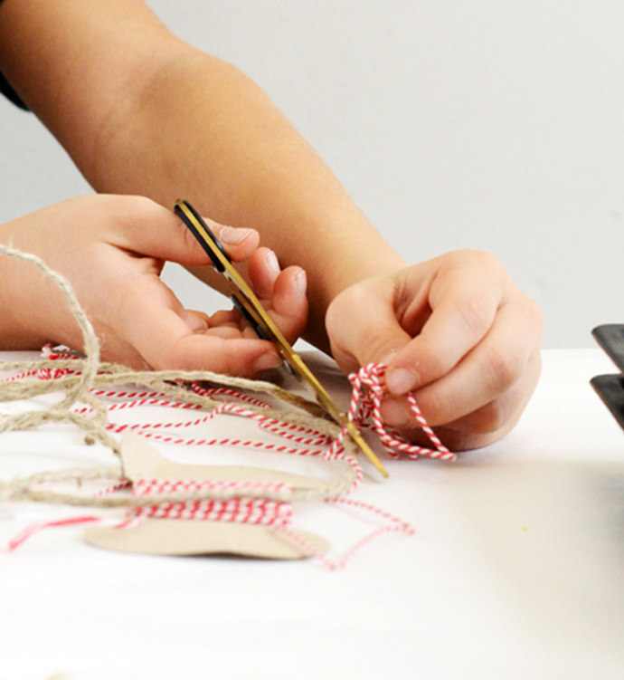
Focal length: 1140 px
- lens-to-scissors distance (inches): 18.1
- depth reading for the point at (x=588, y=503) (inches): 14.5
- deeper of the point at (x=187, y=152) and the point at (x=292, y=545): point at (x=187, y=152)
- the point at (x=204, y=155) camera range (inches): 24.7
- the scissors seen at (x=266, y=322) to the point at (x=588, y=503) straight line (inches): 6.0
